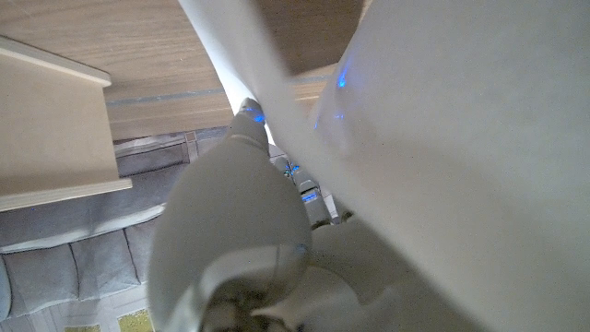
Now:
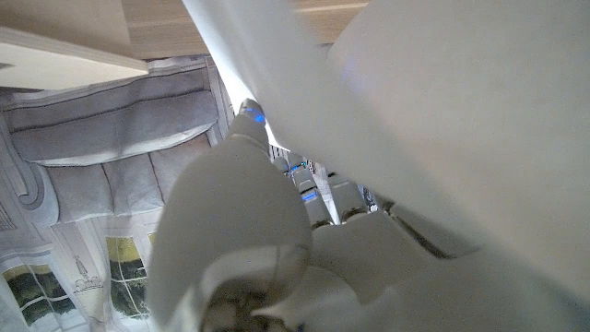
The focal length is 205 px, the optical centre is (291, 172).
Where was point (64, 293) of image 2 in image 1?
out of view
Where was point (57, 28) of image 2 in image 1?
[54, 175]
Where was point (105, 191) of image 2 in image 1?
[71, 273]
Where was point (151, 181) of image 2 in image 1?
[125, 258]
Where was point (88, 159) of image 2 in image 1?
[54, 239]
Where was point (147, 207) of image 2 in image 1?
[118, 288]
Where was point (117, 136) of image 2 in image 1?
[90, 214]
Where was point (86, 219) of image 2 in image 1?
[43, 308]
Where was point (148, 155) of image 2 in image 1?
[123, 231]
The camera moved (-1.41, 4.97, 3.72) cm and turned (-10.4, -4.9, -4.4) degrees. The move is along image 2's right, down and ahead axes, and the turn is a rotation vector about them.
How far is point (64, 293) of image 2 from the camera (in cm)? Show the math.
In image 1: out of view, so can't triangulate
Depth ≈ 69.8 cm
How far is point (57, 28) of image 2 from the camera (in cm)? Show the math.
In image 1: (54, 175)
Lens distortion: small, but non-square pixels can throw off triangulation
Depth ≈ 14.6 cm
